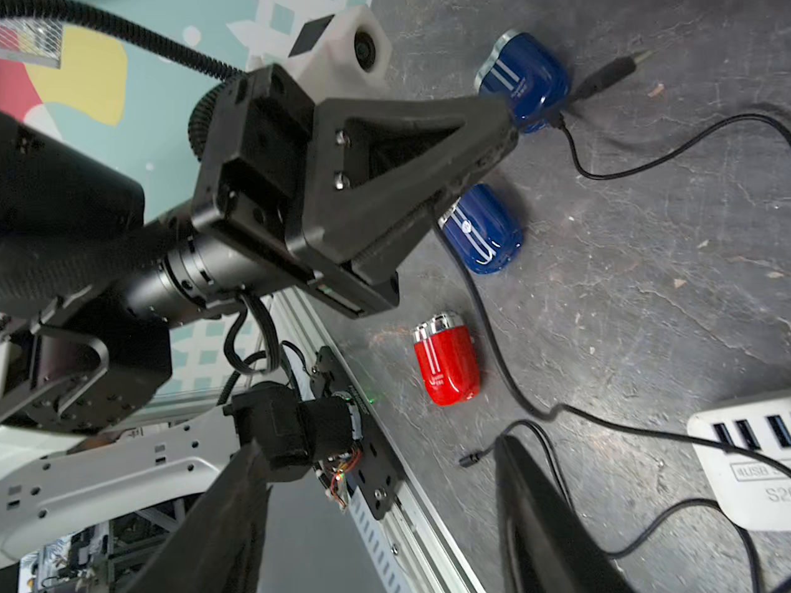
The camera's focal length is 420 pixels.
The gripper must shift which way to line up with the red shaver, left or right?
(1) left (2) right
2
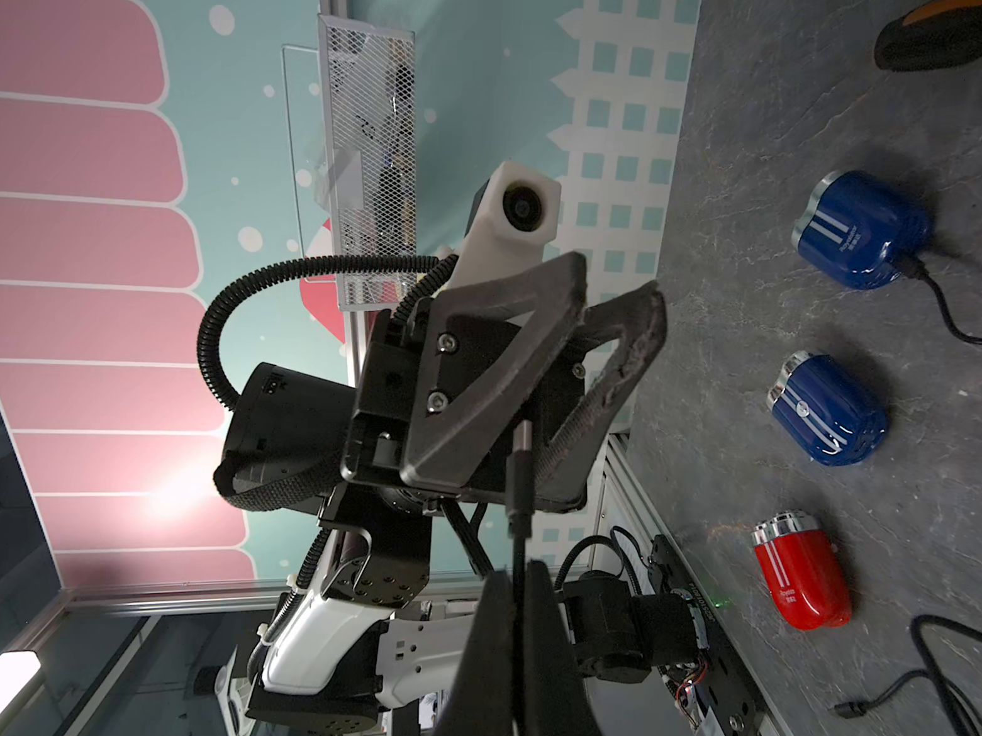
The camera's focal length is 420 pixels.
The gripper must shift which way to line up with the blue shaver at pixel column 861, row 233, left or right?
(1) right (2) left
1
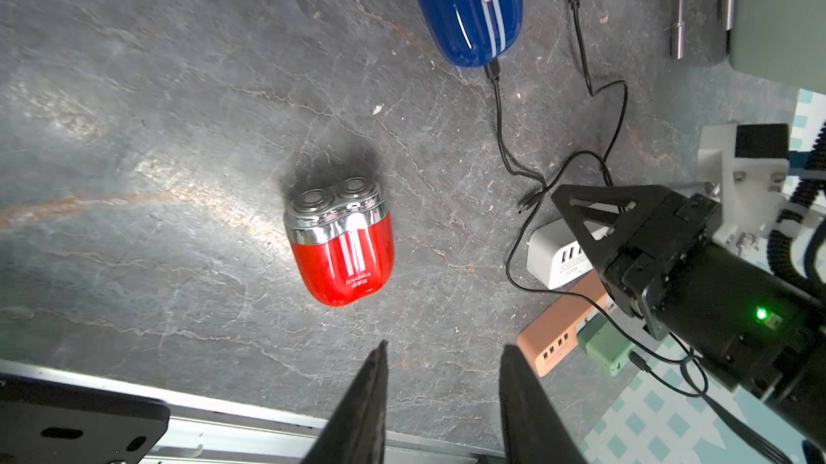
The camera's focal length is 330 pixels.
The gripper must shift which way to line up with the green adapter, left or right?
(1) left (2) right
2
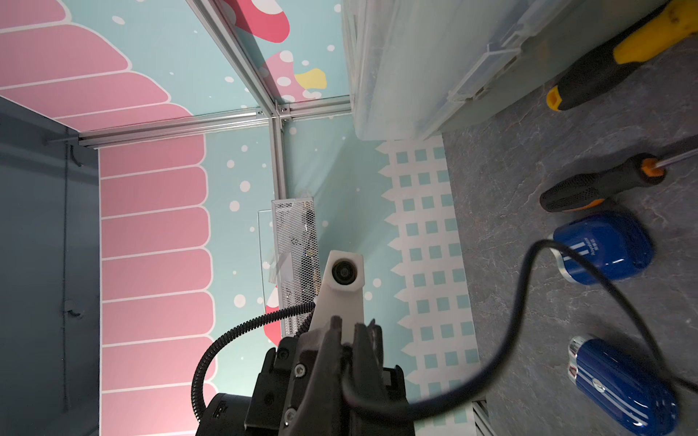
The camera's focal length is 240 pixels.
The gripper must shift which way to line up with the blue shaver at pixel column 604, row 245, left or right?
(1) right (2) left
1
